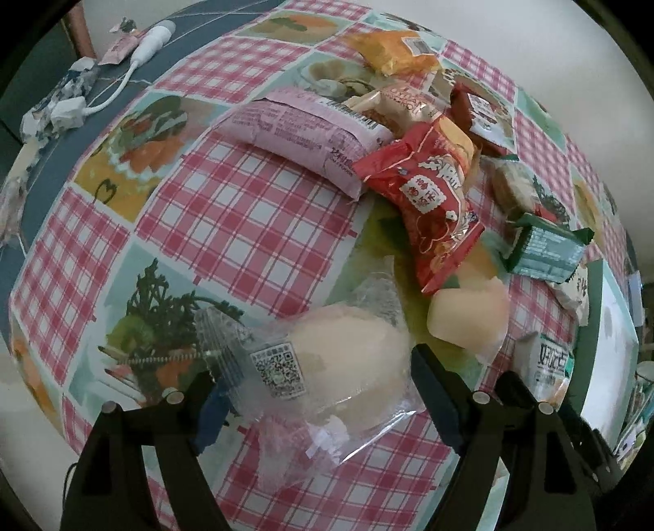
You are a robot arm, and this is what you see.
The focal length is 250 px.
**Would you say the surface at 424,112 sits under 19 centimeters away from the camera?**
yes

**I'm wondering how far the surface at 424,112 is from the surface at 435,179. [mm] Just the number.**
59

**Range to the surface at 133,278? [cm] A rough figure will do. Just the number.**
12

